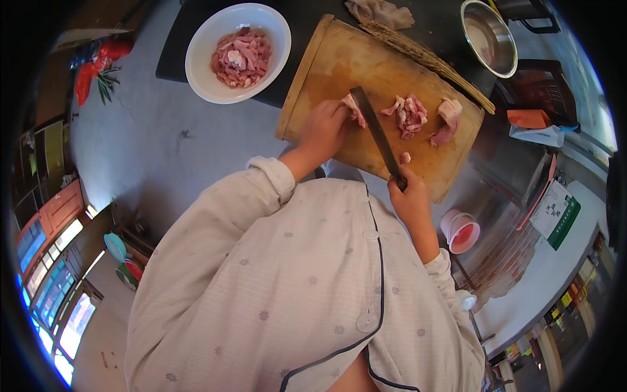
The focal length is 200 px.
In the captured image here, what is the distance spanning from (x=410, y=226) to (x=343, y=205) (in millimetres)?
138

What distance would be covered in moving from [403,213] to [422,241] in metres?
0.060

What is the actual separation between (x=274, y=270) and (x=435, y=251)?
0.293 metres

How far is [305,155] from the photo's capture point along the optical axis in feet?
1.138

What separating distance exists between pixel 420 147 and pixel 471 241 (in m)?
1.529

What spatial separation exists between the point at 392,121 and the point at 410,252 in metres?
0.303

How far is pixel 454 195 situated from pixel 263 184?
178.2cm

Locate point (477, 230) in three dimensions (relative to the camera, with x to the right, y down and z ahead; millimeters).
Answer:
(1411, 239, 1311)

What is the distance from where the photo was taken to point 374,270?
0.173m

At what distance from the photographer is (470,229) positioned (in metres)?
1.453

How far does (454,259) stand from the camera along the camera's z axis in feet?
5.046

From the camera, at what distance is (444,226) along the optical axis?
155.4 cm

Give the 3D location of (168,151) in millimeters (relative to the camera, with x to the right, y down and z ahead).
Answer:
(-1185, -418, 1259)

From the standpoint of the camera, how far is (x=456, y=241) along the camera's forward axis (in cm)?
142.5

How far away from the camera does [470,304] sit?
125.4cm

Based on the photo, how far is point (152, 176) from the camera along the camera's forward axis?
129.0cm

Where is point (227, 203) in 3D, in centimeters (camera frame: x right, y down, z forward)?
(-12.7, 0.0, 26.9)

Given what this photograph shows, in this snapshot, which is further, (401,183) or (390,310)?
(401,183)

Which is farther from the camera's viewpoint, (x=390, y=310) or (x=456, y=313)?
(x=456, y=313)

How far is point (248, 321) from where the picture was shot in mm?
118
